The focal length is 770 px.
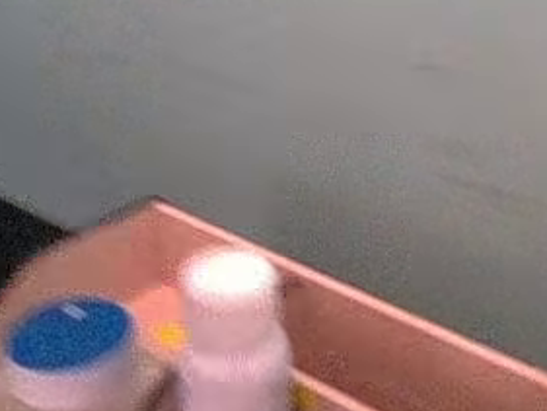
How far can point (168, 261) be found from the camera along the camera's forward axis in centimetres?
46.1

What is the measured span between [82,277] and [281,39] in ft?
0.58

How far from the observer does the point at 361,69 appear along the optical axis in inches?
17.02

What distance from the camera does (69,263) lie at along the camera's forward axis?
16.42 inches

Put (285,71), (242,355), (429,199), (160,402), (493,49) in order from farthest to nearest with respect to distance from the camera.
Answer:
(285,71) → (429,199) → (493,49) → (160,402) → (242,355)

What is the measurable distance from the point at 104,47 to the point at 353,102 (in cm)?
21.6

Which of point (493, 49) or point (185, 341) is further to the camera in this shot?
point (493, 49)

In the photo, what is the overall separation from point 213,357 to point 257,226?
0.849 feet

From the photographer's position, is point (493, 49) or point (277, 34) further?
point (277, 34)

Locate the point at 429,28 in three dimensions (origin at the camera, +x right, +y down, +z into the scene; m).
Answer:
(0.081, -0.092, 0.394)

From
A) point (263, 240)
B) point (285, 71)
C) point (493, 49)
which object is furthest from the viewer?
point (263, 240)

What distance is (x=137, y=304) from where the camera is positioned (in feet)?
1.50

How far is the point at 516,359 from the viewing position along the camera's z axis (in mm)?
437

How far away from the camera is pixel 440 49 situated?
39.3 centimetres

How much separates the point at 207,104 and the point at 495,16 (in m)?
0.22

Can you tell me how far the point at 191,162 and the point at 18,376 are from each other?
255mm

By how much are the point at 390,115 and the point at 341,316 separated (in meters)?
0.12

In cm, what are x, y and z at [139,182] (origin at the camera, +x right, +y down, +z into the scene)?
(-10.0, -1.8, 61.4)

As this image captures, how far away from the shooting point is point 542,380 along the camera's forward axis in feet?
1.01

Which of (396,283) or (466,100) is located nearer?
(466,100)

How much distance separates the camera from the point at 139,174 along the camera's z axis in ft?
2.00

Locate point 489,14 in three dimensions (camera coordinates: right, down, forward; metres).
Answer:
(0.106, -0.094, 0.368)

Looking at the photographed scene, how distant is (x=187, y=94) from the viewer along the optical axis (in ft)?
1.76
